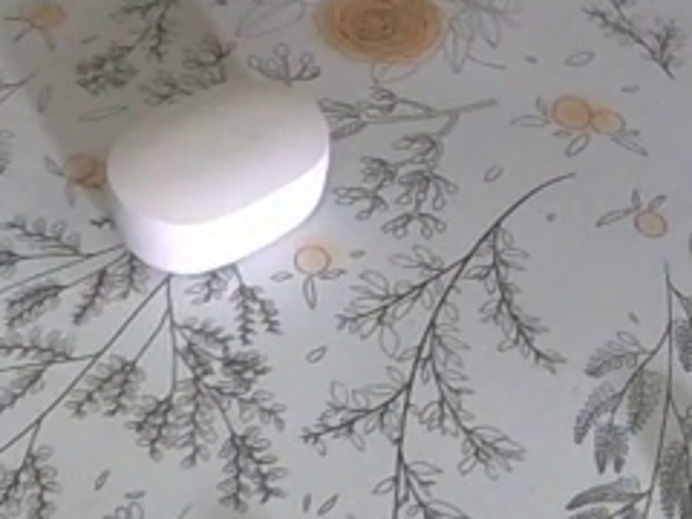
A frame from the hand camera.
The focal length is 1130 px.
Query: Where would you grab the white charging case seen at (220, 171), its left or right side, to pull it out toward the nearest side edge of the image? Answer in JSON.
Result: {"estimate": "left"}
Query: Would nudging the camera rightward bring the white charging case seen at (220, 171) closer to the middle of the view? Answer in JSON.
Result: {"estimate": "no"}
